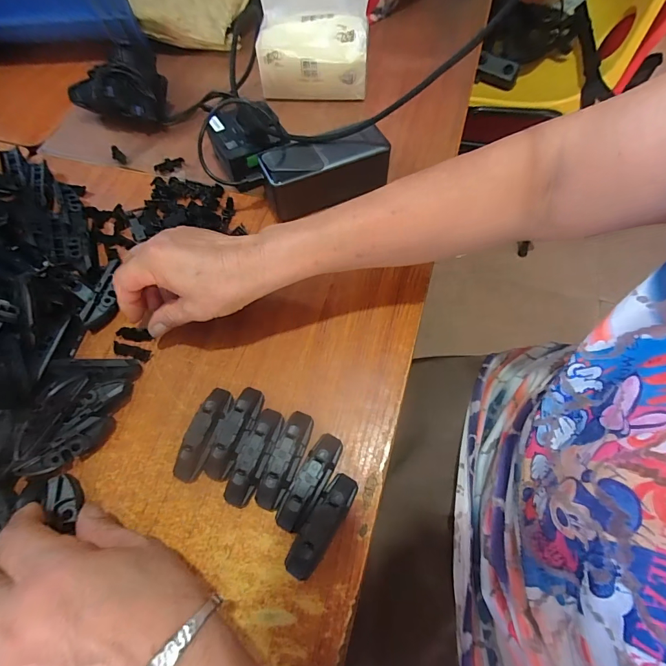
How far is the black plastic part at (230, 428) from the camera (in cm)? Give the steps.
Edge pixels: (255, 389), (209, 477)
Physical size ≈ 7.9 cm
Size in the image = sqrt((255 - 209)^2 + (477 - 389)^2) = 99 px
Focal length ≈ 380 px
Depth = focal length * physical size / size in the image = 380 * 7.9 / 99 = 30.3 cm
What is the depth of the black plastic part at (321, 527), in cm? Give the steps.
Edge pixels: (348, 476), (292, 576)
Physical size ≈ 8.1 cm
Size in the image = sqrt((348 - 292)^2 + (576 - 476)^2) = 115 px
Depth = focal length * physical size / size in the image = 380 * 8.1 / 115 = 26.8 cm
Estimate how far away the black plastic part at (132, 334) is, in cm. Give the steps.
Edge pixels: (115, 334), (153, 338)
Physical size ≈ 3.5 cm
Size in the image = sqrt((153 - 115)^2 + (338 - 334)^2) = 38 px
Depth = focal length * physical size / size in the image = 380 * 3.5 / 38 = 35.0 cm
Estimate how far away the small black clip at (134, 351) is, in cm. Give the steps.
Edge pixels: (113, 347), (150, 357)
Physical size ≈ 3.6 cm
Size in the image = sqrt((150 - 113)^2 + (357 - 347)^2) = 38 px
Depth = focal length * physical size / size in the image = 380 * 3.6 / 38 = 36.0 cm
